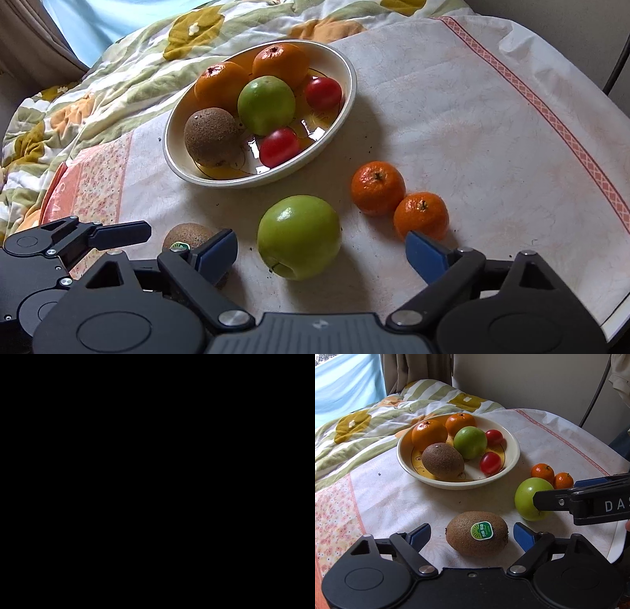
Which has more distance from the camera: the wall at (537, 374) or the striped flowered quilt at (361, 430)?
the wall

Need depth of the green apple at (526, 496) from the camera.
0.168 metres

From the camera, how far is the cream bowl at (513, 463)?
0.210 metres

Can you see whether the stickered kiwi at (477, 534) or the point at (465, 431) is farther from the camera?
the point at (465, 431)

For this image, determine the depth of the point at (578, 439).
0.330 metres

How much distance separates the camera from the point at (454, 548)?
0.147 metres

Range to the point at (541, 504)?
0.134 metres

